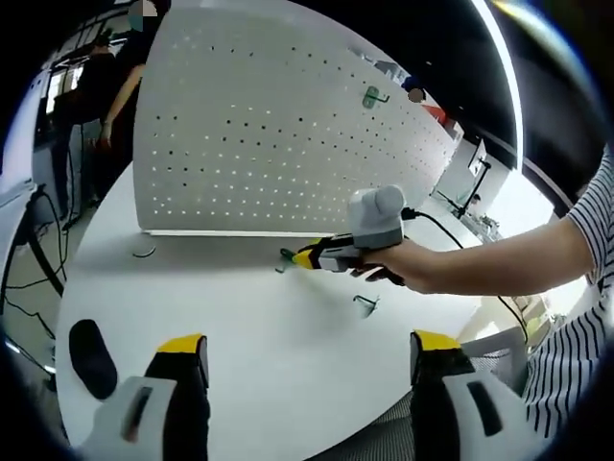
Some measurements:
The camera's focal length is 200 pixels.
Q1. What depth would a depth sensor at the camera report for the spot at <405, 229>?
A1. around 0.722 meters

Q2. how far apart the spot at <385, 210> and the spot at <374, 213>
A2. around 0.014 meters

Q3. Report the point-to-point distance between the spot at <405, 229> and the spot at <482, 222>.
A3. around 3.222 meters

